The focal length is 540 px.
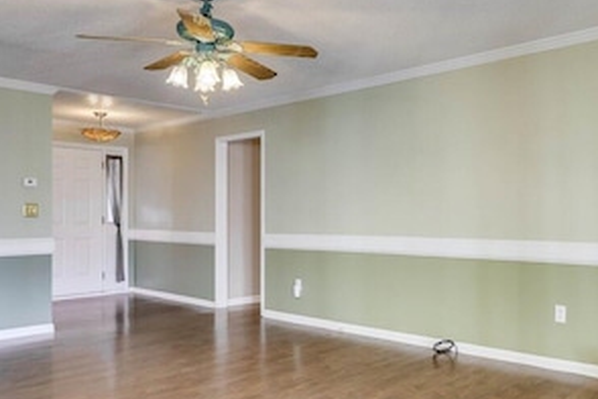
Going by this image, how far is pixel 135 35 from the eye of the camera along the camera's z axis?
4.10 m

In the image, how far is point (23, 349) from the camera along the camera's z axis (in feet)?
16.9

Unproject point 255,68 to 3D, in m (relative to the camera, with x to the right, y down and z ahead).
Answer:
(-0.24, -0.81, 3.56)

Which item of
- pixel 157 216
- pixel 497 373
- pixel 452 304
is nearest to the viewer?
pixel 497 373

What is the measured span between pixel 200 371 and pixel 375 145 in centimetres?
255

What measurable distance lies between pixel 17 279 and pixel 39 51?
2348mm

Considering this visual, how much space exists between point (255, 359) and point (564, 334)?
246 cm

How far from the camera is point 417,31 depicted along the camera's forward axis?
384 centimetres

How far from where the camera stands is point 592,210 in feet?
11.9

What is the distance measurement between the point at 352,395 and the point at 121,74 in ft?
11.6

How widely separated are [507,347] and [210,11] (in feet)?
10.6

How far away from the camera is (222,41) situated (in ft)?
10.6

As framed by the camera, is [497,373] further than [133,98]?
No

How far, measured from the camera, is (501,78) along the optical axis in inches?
166

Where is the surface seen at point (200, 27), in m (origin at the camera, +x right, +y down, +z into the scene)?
(-0.48, -0.88, 3.01)

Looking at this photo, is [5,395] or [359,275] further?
[359,275]

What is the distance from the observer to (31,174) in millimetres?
5917

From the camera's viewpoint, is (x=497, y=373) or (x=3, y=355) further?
(x=3, y=355)

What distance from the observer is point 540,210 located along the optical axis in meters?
3.93

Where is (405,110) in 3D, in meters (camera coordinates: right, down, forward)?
(1.00, -0.79, 4.92)

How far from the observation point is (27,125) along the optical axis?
5.90m

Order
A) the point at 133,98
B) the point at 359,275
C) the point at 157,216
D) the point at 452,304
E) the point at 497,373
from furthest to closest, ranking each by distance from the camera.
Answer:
the point at 157,216 → the point at 133,98 → the point at 359,275 → the point at 452,304 → the point at 497,373

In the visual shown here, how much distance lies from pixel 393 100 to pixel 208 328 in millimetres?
2989
